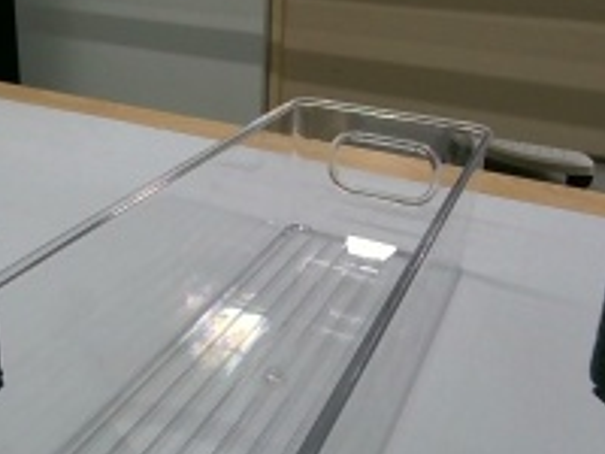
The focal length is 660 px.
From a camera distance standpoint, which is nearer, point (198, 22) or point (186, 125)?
point (186, 125)

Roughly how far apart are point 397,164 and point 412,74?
4.032 feet

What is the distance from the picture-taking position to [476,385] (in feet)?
0.846

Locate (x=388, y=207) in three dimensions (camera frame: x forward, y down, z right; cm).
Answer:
(30.4, -0.9, 3.8)

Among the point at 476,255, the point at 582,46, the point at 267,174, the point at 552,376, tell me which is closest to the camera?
the point at 552,376

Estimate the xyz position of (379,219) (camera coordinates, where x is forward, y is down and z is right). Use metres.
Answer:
(0.312, -0.004, 0.035)

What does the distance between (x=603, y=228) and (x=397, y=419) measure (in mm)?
217

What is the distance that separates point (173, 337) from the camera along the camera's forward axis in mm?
268

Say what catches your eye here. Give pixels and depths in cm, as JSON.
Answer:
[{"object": "tray", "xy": [273, 355], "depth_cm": 26.2}]

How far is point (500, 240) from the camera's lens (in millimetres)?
369

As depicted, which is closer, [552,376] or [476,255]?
[552,376]

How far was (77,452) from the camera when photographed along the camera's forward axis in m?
0.209

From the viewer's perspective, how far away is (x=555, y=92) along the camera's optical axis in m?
1.380

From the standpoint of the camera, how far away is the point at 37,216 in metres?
0.360

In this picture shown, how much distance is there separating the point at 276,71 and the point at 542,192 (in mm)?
1191

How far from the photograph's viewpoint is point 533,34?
1346 mm

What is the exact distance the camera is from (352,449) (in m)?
0.179

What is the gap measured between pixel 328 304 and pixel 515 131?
4.109 ft
